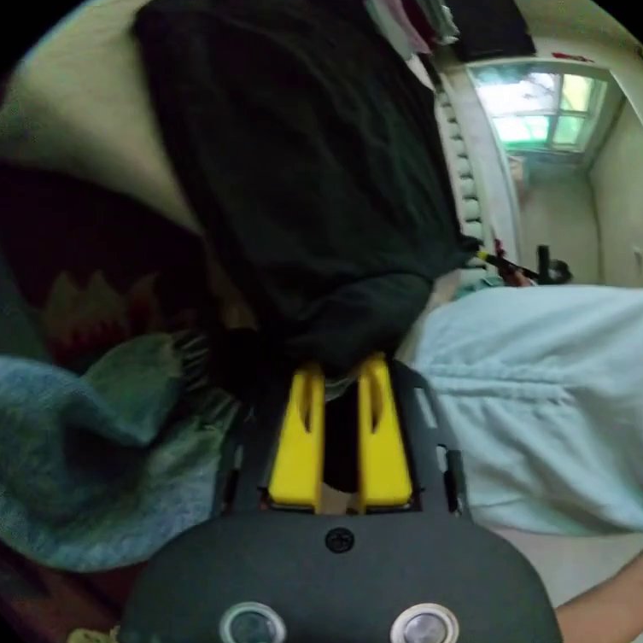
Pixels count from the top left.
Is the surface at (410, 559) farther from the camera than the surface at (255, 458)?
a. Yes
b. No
b.

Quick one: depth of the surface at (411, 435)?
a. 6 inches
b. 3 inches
b.

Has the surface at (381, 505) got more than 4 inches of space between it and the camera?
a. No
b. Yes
a.

